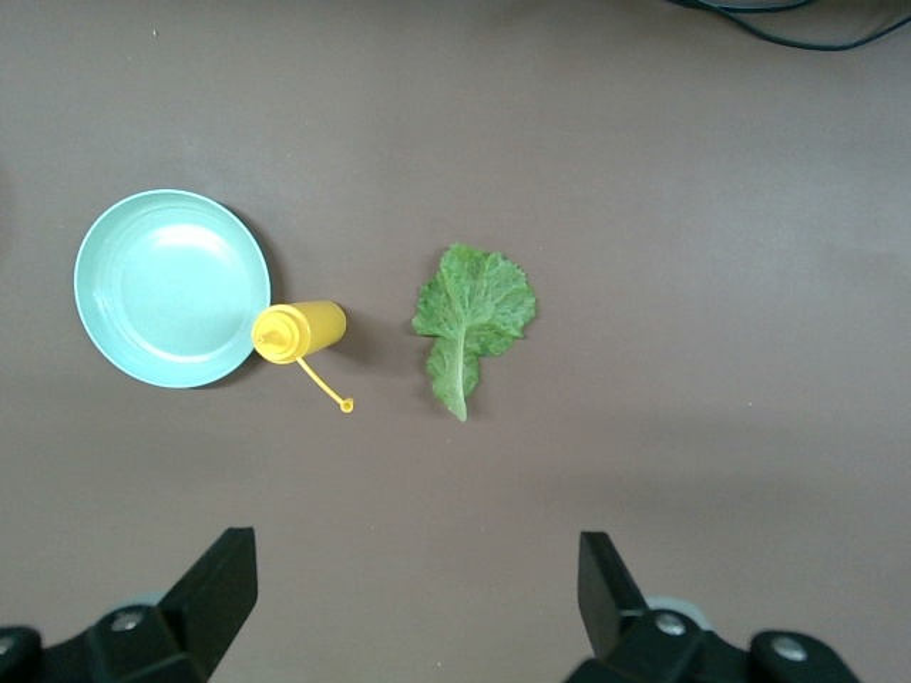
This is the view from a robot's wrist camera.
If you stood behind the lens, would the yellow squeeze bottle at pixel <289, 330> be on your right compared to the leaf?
No
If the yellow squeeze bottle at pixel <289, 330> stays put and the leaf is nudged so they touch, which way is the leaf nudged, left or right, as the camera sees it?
Left
